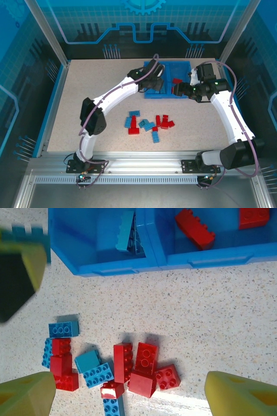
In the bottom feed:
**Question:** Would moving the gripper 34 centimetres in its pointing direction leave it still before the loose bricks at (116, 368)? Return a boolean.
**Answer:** false

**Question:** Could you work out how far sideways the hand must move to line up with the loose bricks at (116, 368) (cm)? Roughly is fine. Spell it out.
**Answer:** left two centimetres

